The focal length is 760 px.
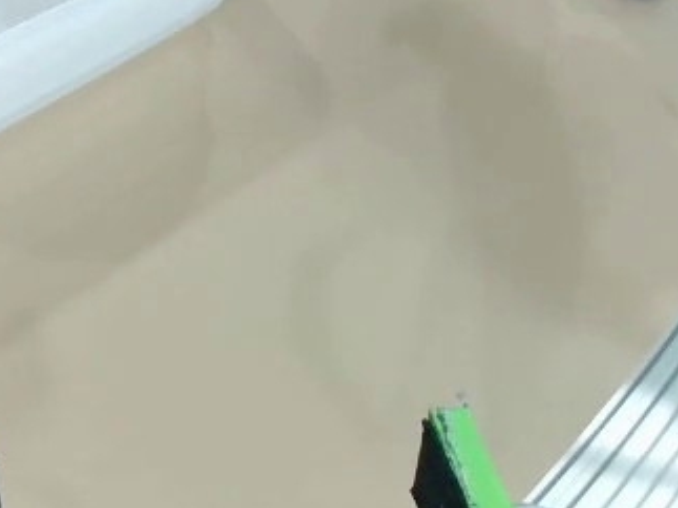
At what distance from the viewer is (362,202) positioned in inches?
19.25

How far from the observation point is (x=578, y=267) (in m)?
0.544

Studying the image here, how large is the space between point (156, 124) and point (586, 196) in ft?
1.075

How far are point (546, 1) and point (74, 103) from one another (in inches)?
16.59

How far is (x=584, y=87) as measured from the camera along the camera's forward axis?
61.5cm

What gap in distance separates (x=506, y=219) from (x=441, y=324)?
0.330ft

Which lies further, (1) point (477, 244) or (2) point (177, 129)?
(1) point (477, 244)

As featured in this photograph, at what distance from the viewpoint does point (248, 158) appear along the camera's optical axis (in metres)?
0.468

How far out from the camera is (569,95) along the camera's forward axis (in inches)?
23.75

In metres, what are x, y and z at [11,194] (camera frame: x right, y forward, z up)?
(-0.184, 0.403, 0.036)

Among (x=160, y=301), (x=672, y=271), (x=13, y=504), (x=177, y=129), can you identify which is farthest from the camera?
(x=672, y=271)

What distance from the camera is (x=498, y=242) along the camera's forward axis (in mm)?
521

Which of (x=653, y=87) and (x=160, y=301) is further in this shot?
(x=653, y=87)

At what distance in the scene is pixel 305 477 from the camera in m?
0.414

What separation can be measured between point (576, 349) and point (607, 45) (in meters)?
0.297

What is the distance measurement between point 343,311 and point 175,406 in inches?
4.64

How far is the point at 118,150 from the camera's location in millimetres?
437

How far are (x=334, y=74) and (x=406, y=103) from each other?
55 millimetres

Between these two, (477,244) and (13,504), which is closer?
(13,504)

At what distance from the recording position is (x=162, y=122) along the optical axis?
45.4cm

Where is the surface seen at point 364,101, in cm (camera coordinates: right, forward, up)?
(1.9, 51.8, 10.4)

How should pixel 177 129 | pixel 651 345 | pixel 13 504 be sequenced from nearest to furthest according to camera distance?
pixel 13 504, pixel 177 129, pixel 651 345

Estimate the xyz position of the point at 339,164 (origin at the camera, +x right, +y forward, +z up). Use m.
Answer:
(0.001, 0.492, 0.058)
